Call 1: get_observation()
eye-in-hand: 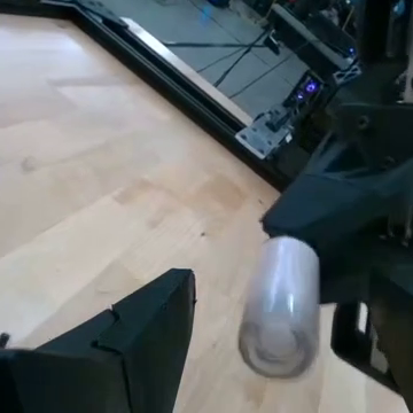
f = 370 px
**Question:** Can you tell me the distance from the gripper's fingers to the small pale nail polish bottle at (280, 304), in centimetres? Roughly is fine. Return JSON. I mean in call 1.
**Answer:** {"estimate_cm": 2}

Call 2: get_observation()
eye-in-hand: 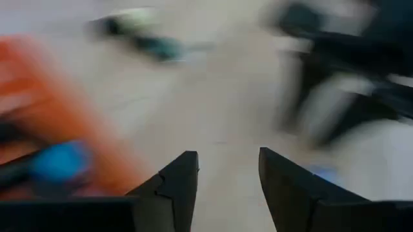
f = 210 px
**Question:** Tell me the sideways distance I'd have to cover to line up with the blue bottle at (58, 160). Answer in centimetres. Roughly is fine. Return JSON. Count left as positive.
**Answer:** {"left_cm": 11}

